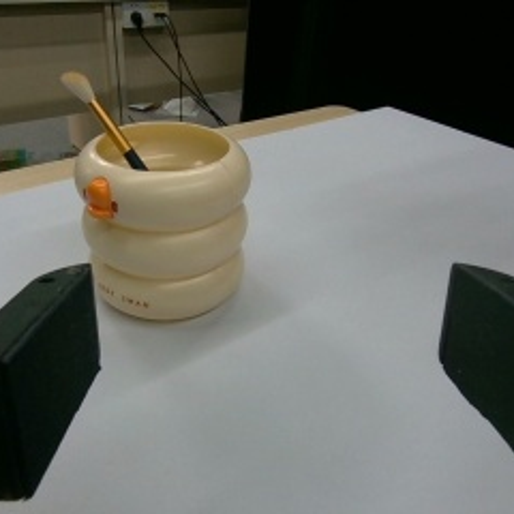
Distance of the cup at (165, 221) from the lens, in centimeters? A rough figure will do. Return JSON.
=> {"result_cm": 25}
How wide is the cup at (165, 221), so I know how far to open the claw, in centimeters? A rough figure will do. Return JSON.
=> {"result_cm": 10}
